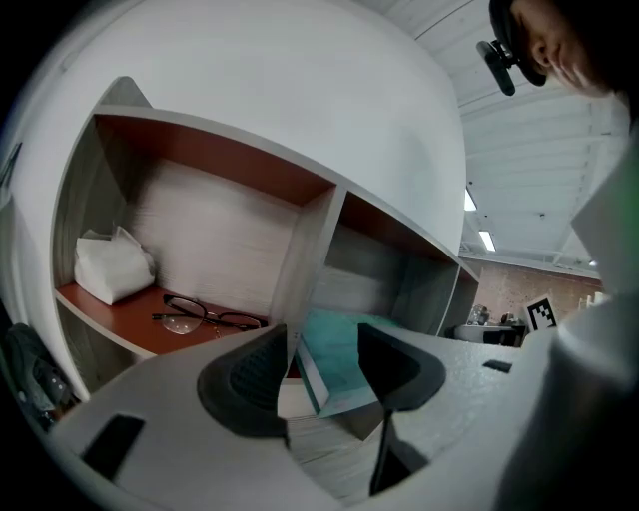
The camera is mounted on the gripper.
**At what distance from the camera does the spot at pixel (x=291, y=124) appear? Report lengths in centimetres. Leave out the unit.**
21.5

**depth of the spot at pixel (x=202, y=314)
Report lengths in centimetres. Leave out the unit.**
15.7

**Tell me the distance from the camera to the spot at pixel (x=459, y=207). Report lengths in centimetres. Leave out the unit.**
48.0

